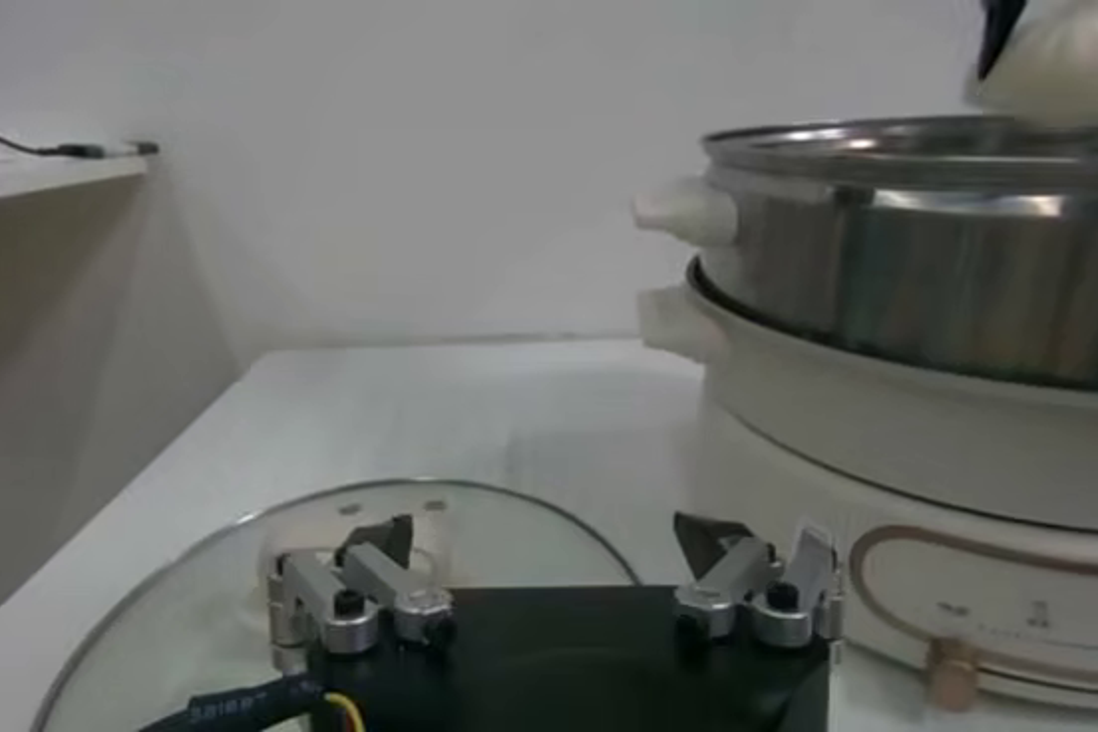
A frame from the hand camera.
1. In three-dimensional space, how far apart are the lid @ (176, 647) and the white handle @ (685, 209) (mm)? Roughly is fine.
331
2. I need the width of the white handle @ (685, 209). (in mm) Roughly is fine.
48
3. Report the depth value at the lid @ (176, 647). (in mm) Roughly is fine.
326
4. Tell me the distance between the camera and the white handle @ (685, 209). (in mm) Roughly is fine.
308
